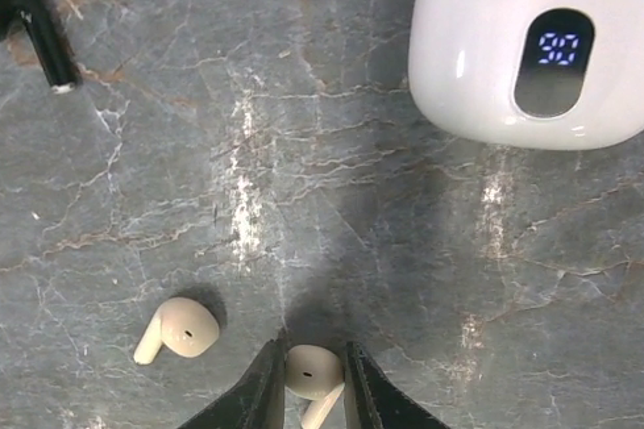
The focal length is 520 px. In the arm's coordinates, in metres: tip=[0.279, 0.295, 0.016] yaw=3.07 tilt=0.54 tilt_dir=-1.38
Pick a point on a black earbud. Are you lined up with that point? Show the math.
Black earbud: at (16, 16)
Going straight down, the gripper lands at: (316, 354)
Error right in the image: about -0.072 m
Error up in the image: about 0.089 m
Image right, in the arm's axes = (cos(yaw), sin(yaw)) = (cos(3.07), sin(3.07)) = (-0.997, 0.072)
Image up, in the arm's axes = (-sin(yaw), cos(yaw)) = (-0.072, -0.997)
Move = error right * image right + error up * image up = -0.072 * (-0.997, 0.072) + 0.089 * (-0.072, -0.997) = (0.065, -0.094) m
Target = tip + move = (0.279, 0.295) + (0.065, -0.094) = (0.344, 0.201) m
Distance to move = sqrt(0.065^2 + (-0.094)^2) = 0.114 m
Lined up (within 0.02 m)? 0.114 >= 0.02, so no
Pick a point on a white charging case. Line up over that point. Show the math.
White charging case: at (559, 51)
Going straight down, the gripper lands at: (316, 354)
Error right in the image: about 0.050 m
Error up in the image: about 0.078 m
Image right, in the arm's axes = (cos(yaw), sin(yaw)) = (cos(3.07), sin(3.07)) = (-0.997, 0.072)
Image up, in the arm's axes = (-sin(yaw), cos(yaw)) = (-0.072, -0.997)
Move = error right * image right + error up * image up = 0.050 * (-0.997, 0.072) + 0.078 * (-0.072, -0.997) = (-0.055, -0.074) m
Target = tip + move = (0.279, 0.295) + (-0.055, -0.074) = (0.224, 0.221) m
Distance to move = sqrt((-0.055)^2 + (-0.074)^2) = 0.092 m
Lined up before the move (within 0.02 m)? 0.092 >= 0.02, so no
